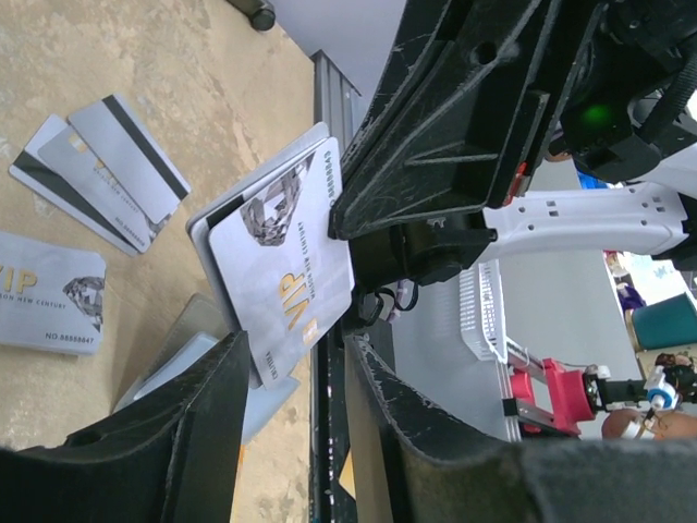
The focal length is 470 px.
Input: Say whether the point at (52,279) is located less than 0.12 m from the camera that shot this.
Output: No
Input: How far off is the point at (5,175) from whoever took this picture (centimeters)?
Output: Approximately 24.1 cm
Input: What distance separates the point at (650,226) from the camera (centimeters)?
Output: Approximately 44.3 cm
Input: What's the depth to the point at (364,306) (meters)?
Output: Approximately 0.494 m
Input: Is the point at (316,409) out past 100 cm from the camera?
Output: No
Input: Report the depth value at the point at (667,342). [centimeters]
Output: Approximately 228.9 cm
